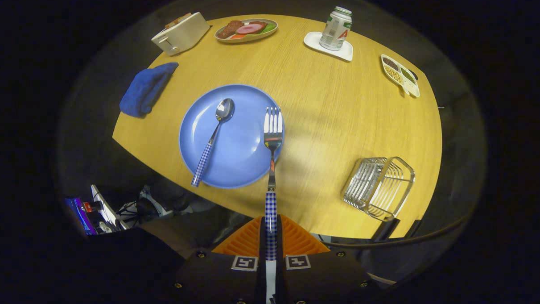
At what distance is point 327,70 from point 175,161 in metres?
0.423

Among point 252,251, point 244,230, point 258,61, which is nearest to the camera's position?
point 252,251

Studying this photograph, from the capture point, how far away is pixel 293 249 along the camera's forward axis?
76 millimetres

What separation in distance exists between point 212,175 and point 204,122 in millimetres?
123

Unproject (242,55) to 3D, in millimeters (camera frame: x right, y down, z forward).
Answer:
(-72, -290, 295)

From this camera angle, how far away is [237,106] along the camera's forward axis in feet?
0.884

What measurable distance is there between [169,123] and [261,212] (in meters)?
0.314

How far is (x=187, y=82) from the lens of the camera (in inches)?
11.83

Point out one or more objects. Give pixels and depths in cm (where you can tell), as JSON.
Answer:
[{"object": "can", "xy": [336, 28]}, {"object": "white coaster", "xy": [315, 41]}, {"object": "crumpled blue cloth", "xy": [147, 89]}, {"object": "blue plate", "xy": [246, 164], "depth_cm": 25.8}, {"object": "fork", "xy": [272, 172]}, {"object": "white toaster", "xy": [180, 33]}]

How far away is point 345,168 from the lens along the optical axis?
0.830 feet

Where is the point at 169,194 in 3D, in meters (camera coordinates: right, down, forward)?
(-0.540, 0.251, 0.612)

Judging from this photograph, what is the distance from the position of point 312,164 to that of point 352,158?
0.085 metres

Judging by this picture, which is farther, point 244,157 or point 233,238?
point 244,157

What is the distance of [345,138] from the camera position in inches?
10.15

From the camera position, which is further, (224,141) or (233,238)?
(224,141)

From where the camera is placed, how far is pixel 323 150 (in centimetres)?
26.0

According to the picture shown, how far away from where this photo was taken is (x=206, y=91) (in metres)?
0.289

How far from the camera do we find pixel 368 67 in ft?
0.869
